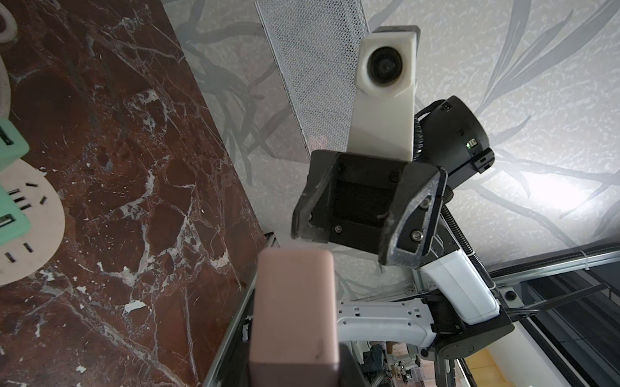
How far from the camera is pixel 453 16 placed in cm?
57.4

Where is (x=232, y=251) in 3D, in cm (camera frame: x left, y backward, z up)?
(16.1, -52.9, -11.2)

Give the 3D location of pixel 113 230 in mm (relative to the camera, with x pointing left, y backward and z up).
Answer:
(232, -298, -41)

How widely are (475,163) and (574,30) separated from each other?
56.0cm

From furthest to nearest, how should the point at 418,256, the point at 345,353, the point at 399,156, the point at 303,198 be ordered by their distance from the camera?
the point at 399,156 > the point at 418,256 > the point at 303,198 > the point at 345,353

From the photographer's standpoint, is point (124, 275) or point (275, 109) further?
point (275, 109)

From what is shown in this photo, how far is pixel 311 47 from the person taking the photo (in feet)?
1.955

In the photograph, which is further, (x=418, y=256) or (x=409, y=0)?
(x=409, y=0)

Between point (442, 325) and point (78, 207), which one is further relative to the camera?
point (442, 325)

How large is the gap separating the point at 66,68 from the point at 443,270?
1.670 ft

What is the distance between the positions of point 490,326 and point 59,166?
0.577m

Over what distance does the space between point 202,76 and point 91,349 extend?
577mm

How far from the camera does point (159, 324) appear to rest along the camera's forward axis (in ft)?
1.044

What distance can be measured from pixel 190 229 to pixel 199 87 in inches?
15.10

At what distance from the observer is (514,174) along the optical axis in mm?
666

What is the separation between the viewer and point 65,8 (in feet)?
1.082

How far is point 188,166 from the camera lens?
473 mm

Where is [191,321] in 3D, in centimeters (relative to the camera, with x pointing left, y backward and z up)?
(17.3, -36.9, -17.5)

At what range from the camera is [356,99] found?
0.191 metres

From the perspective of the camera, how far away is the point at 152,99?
43.5 centimetres

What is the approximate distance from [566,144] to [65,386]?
94.4cm

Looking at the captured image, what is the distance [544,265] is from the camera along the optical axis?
71.4cm

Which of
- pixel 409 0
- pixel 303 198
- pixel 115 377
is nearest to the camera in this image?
pixel 303 198
